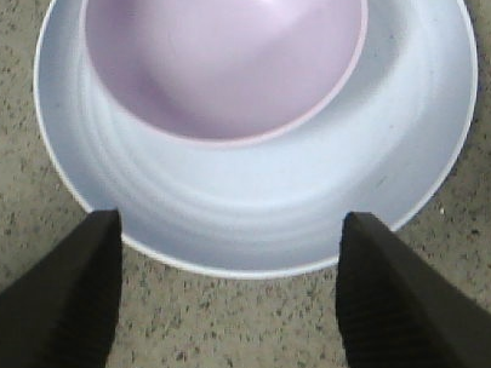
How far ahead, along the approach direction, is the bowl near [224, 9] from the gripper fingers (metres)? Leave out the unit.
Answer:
0.233
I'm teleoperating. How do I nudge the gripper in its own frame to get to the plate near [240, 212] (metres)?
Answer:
right 0.005, down 0.088, forward 0.159
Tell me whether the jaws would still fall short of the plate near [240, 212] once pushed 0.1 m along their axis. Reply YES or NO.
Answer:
YES
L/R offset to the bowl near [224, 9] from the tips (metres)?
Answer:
left 0.002
